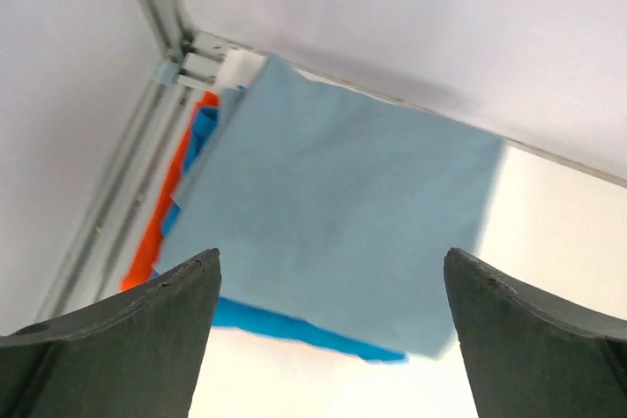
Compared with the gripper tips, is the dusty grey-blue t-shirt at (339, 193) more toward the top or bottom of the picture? top
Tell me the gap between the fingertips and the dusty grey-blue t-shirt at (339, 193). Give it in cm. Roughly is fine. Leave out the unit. 18
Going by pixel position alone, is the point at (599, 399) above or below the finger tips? below
